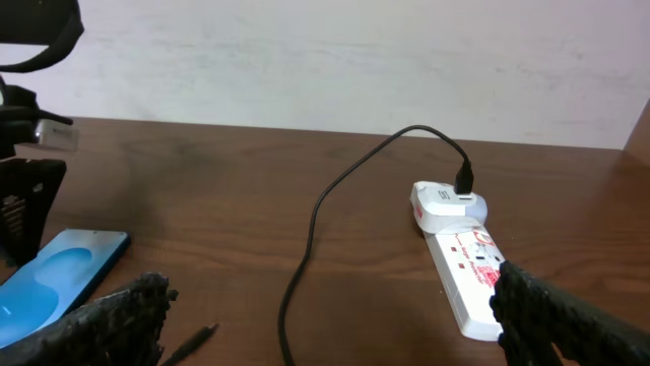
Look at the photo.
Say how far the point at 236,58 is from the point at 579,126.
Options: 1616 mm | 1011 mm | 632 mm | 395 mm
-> 632 mm
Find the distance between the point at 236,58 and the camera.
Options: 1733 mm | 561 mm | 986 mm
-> 561 mm
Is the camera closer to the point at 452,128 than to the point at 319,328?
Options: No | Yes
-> No
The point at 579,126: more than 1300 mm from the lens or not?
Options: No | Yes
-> No
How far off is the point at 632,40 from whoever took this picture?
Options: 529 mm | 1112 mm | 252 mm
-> 529 mm
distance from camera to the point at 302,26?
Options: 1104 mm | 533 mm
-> 533 mm
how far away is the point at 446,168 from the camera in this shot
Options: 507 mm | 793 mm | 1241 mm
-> 507 mm
